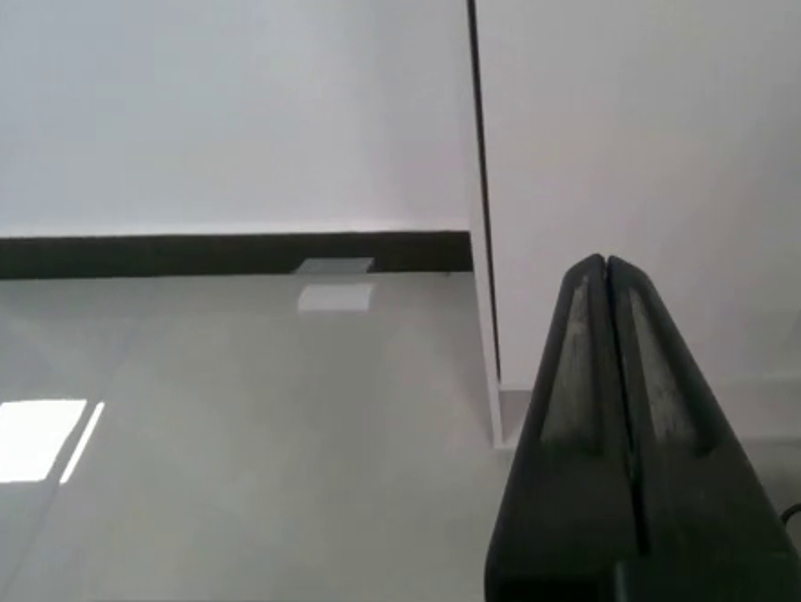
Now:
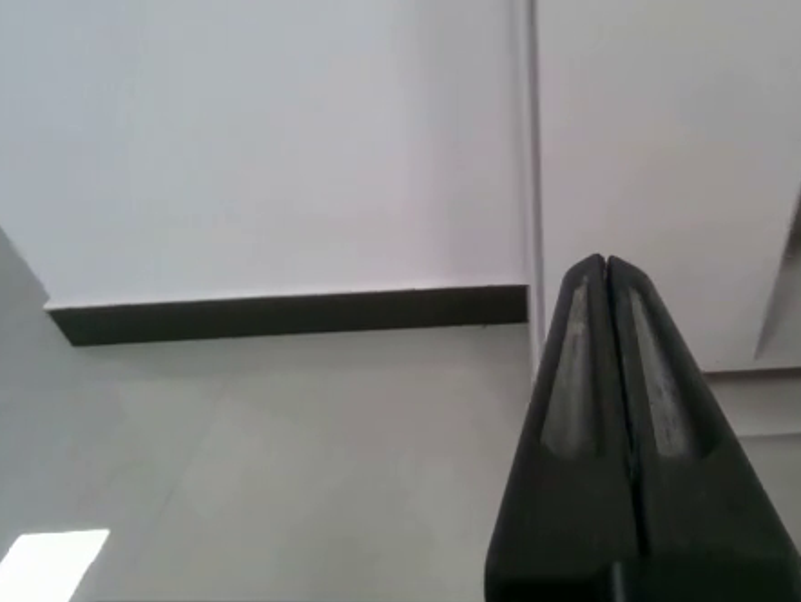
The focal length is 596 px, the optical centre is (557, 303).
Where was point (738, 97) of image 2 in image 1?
out of view
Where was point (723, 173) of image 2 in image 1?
[767, 164]
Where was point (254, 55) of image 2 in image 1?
out of view
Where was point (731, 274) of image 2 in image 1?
[756, 281]
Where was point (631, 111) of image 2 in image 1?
[650, 77]
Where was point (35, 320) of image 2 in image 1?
out of view
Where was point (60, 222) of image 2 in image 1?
out of view
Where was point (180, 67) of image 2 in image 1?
out of view
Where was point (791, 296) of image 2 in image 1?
out of view
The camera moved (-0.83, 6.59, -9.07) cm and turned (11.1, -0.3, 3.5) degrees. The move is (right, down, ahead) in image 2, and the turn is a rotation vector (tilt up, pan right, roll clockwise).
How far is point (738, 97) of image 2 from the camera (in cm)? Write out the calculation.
Same point in image 1: out of view, so can't triangulate
Depth ≈ 34.9 cm
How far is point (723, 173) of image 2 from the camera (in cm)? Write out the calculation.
Same point in image 1: (767, 164)
Lens distortion: small
Without the rotation = (767, 164) rotated by (-11.1, 0.3, -3.5) degrees = (760, 269)
Disparity in y = 269 - 173 = 96 px
Pixels from centre = 269 - 303 = -34 px
Depth = (focal length * move down - pixels from centre * move ahead) / disparity = (596 * 6.59 - (-34) * (-9.07)) / 96 = (3927.64 - 308.38) / 96 = 3619.26 / 96 = 37.7 cm
